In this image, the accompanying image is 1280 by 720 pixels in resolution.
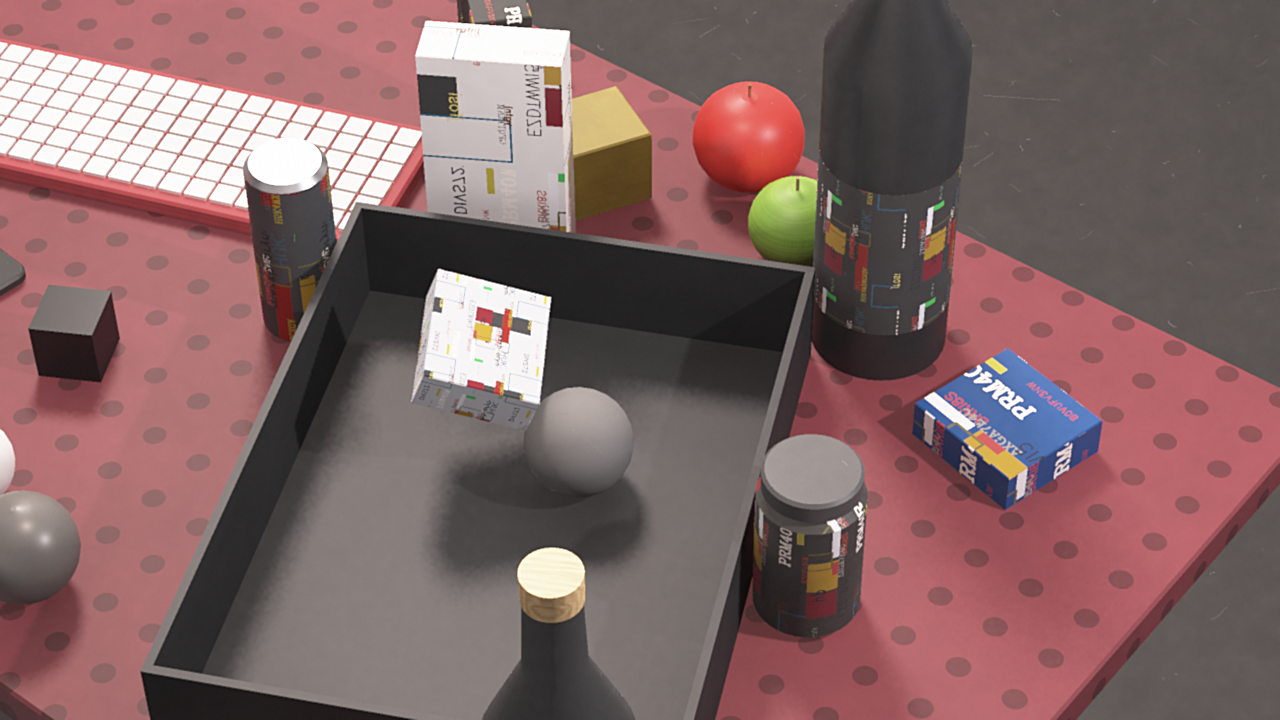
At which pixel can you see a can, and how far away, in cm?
[289,227], 172.2 cm

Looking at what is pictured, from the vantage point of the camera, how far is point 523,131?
5.767 feet

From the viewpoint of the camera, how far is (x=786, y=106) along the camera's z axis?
1.87m

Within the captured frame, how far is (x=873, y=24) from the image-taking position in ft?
5.25

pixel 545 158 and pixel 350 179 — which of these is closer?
pixel 545 158

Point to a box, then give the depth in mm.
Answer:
(1006, 428), 1695 mm

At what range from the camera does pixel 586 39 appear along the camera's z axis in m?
3.03

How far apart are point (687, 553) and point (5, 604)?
1.328 feet

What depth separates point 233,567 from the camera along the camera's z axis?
1.62 m

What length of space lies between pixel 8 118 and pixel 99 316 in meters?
0.25

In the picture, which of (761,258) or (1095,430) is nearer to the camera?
(1095,430)

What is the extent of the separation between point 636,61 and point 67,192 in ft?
3.88

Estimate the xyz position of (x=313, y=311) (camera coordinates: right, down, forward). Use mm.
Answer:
(-201, -30, 1707)

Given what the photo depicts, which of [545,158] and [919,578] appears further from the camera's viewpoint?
[545,158]

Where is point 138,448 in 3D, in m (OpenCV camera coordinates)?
(-0.313, 0.055, 1.728)

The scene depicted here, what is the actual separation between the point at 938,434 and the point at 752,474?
15.8cm

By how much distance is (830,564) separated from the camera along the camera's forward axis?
1.56m

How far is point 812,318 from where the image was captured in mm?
1761

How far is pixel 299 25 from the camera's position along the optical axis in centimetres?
204.1
